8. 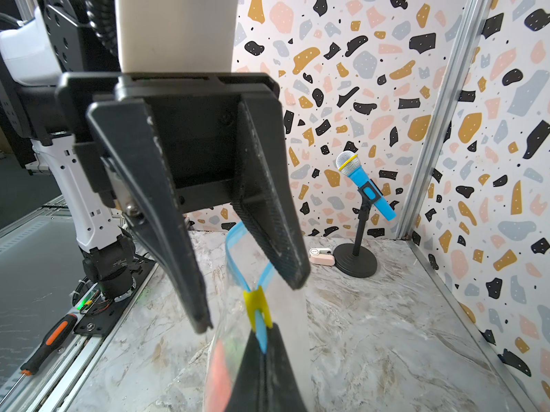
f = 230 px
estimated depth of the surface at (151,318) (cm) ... 47.7
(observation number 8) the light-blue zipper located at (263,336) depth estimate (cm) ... 8.3
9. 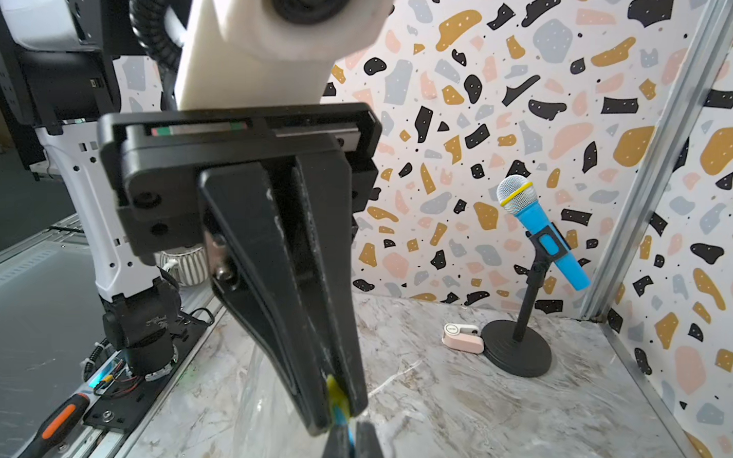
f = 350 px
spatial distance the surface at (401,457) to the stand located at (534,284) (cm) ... 30.7
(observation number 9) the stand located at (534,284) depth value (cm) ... 53.9
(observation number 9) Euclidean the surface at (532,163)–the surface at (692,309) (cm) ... 31.1
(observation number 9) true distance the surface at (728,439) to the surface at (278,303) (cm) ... 64.2
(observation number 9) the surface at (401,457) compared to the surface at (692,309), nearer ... surface at (401,457)
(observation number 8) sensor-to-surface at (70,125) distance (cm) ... 9.6
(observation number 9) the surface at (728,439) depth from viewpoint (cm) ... 45.0
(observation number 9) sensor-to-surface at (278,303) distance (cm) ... 10.4
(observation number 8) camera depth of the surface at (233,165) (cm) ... 13.7
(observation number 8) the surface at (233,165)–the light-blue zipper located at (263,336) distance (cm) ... 8.8
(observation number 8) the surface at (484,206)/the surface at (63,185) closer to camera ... surface at (63,185)
